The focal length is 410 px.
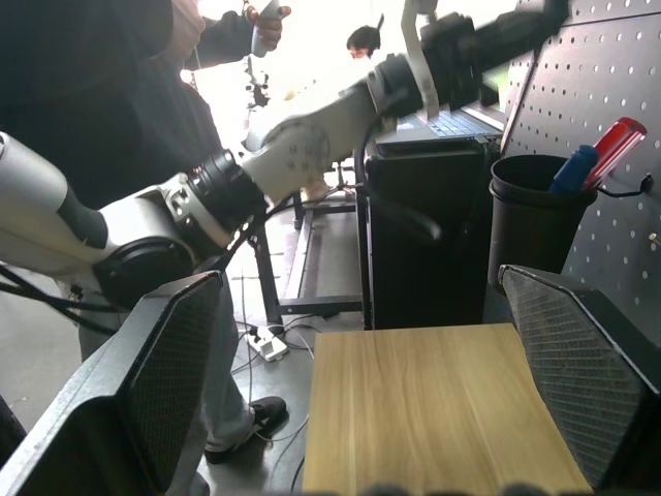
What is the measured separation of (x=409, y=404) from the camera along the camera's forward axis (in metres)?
0.471

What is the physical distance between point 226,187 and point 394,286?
666mm

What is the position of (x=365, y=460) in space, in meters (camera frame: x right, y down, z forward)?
(0.039, 0.213, 0.406)

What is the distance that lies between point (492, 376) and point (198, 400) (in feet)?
1.602

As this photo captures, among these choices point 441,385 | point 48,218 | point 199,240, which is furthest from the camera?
point 441,385

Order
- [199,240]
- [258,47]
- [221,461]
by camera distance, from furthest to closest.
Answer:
[221,461] > [258,47] > [199,240]

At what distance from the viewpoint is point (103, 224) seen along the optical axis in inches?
10.64

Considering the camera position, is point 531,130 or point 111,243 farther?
point 531,130

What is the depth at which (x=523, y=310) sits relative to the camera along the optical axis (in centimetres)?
9.6

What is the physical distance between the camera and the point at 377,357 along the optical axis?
563 millimetres

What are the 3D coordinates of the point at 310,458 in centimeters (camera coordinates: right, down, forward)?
(-1.7, 21.7, 41.8)

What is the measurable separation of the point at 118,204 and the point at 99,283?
59 millimetres

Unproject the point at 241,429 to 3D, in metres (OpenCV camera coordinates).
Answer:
(-0.244, 0.516, 1.155)

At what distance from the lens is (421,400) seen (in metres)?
0.476

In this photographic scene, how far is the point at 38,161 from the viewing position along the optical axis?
0.780ft

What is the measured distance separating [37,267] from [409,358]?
44.1cm

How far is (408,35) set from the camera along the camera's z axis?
0.829 ft

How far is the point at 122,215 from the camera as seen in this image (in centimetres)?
28.4

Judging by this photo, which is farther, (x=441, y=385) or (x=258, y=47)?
(x=258, y=47)

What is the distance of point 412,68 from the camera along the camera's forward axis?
265 millimetres

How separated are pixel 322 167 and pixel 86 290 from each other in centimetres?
19.1

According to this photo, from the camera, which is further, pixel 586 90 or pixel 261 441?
pixel 261 441

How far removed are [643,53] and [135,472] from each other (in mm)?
424
